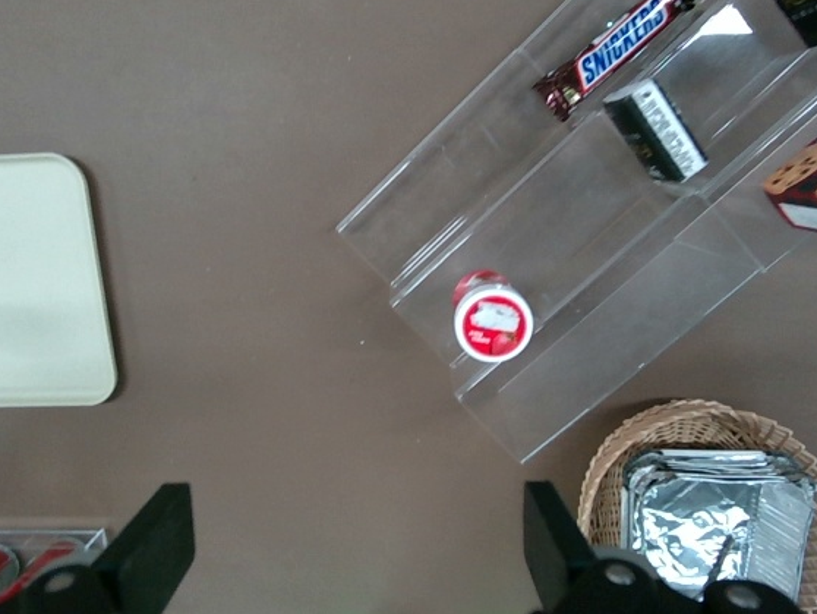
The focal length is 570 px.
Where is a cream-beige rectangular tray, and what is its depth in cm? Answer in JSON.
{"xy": [6, 219], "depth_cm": 57.7}
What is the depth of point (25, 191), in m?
0.569
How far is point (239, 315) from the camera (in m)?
0.587
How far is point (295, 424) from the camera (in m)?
0.611
